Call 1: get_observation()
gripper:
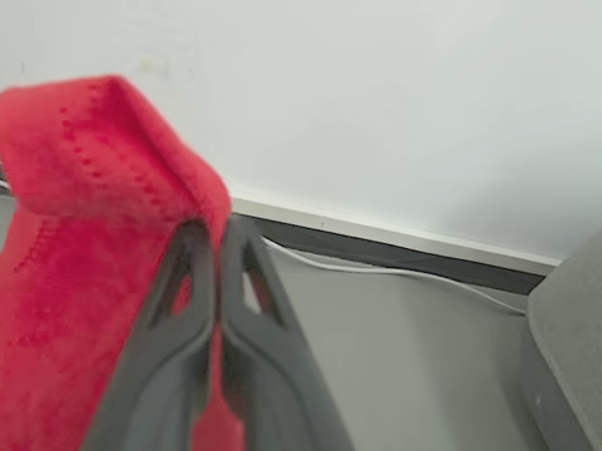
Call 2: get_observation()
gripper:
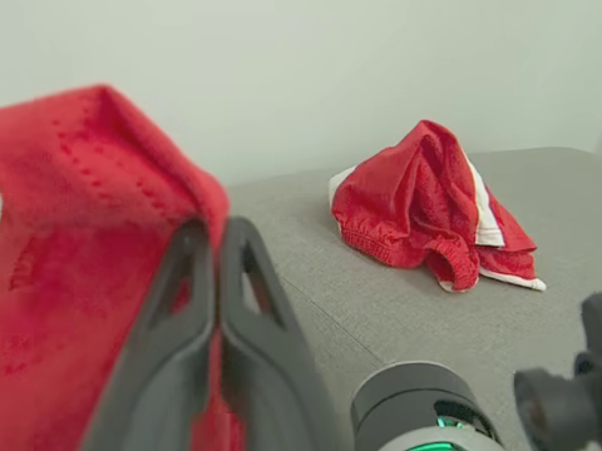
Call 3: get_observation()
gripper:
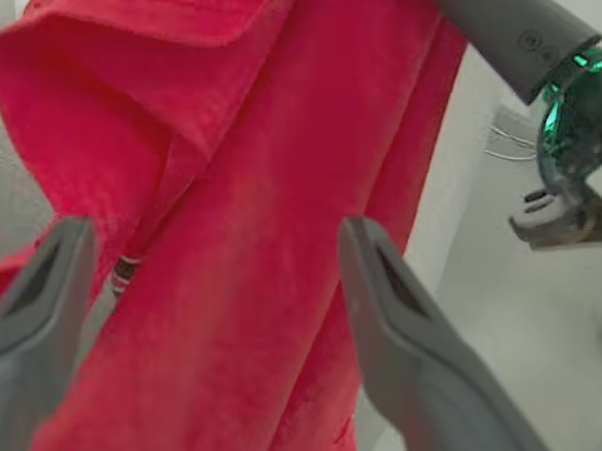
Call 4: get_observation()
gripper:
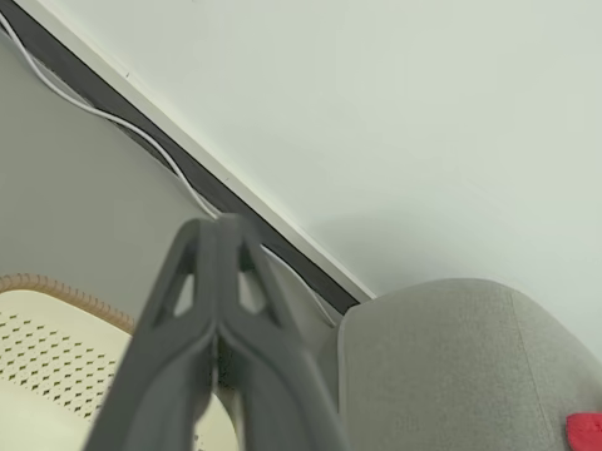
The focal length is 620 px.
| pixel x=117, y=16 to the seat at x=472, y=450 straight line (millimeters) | 543 |
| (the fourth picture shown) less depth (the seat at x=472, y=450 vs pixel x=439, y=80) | seat at x=472, y=450 |
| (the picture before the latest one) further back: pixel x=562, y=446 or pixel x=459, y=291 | pixel x=459, y=291 |
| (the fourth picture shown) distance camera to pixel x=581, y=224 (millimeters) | 822 |
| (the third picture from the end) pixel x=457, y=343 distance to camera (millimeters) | 508 |
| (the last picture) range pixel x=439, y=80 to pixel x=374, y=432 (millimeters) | 369 |
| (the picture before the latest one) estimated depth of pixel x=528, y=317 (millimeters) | 1041 |
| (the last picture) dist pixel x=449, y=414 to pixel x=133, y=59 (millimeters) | 487 |
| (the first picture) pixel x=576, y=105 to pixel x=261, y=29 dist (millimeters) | 335 |
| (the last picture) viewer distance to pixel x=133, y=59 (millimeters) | 664 |
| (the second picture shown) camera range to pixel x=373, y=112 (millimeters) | 1007 |
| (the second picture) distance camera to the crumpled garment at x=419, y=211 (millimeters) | 595 |
